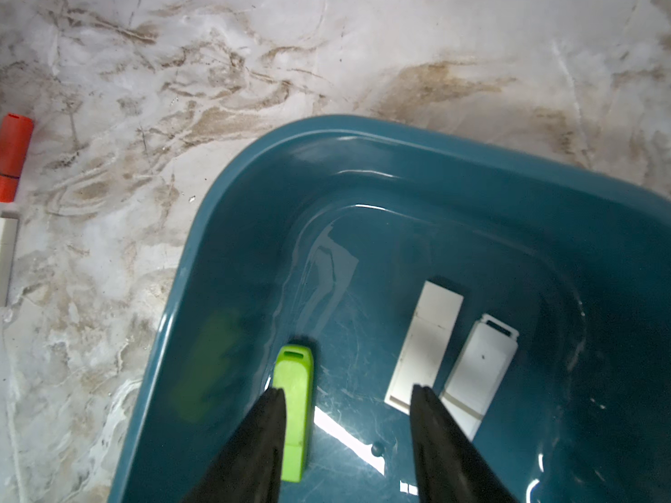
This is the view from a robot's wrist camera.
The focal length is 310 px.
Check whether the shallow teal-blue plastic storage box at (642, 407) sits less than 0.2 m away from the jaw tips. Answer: Yes
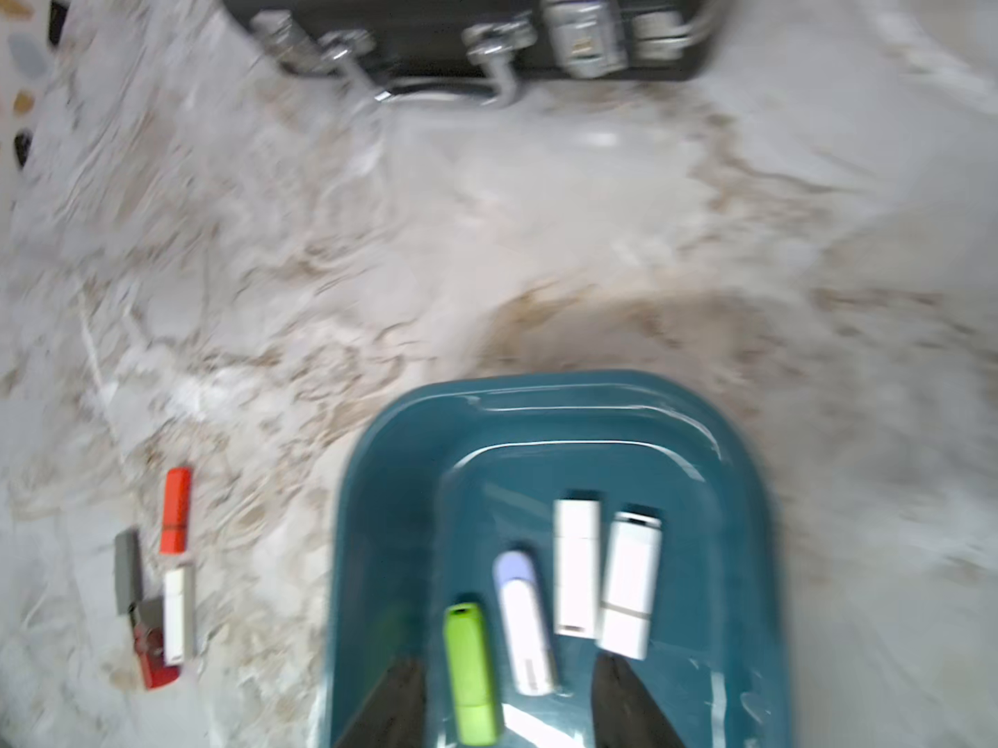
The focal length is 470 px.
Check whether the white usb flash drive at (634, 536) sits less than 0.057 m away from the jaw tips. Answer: No
